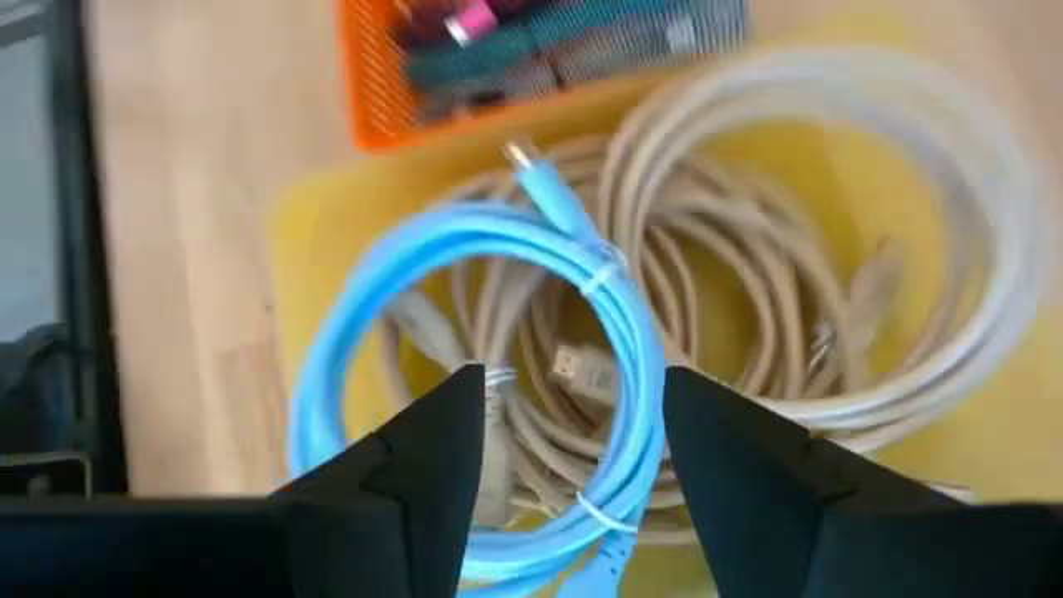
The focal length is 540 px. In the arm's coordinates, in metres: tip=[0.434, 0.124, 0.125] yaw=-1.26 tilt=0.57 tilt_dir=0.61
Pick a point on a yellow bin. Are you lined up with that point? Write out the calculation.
Yellow bin: pixel (990, 449)
Where the gripper would land: (605, 393)
Offset right in the image ≈ 0.141 m
Offset up in the image ≈ -0.020 m
Image right, in the arm's axes = (cos(yaw), sin(yaw)) = (cos(-1.26), sin(-1.26)) = (0.306, -0.952)
Image up, in the arm's axes = (-sin(yaw), cos(yaw)) = (0.952, 0.306)
Move = offset right × image right + offset up × image up = 0.141 × (0.306, -0.952) + (-0.020) × (0.952, 0.306) = (0.024, -0.140) m
Goal = tip + move = (0.434, 0.124) + (0.024, -0.140) = (0.458, -0.016) m
Length of the move = √(0.024² + (-0.140)²) = 0.142 m
Lined up (within 0.02 m)? 0.142 ≥ 0.02, so no
